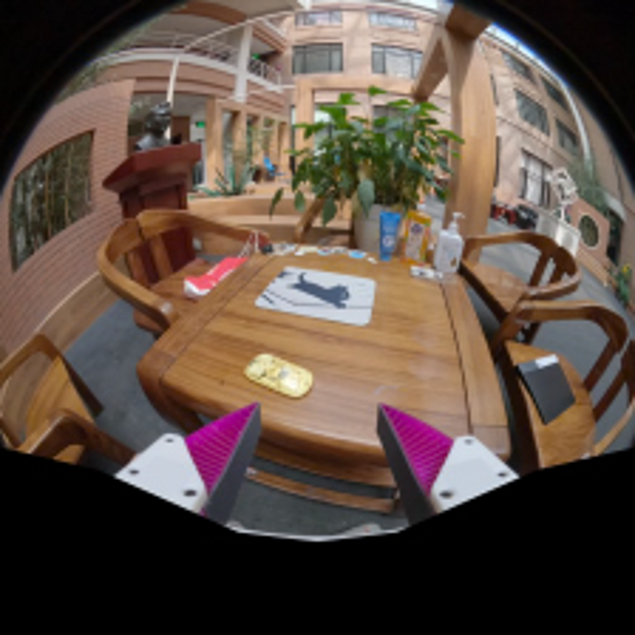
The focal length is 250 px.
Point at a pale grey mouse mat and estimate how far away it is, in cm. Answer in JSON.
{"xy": [301, 304], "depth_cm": 55.6}
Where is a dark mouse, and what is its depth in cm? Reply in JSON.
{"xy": [330, 290], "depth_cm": 60.6}
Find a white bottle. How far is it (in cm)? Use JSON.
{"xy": [446, 250], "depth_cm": 68.4}
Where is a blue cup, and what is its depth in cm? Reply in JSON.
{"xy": [389, 231], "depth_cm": 71.9}
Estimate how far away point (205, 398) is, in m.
0.346
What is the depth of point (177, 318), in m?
0.598
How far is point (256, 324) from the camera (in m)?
0.499
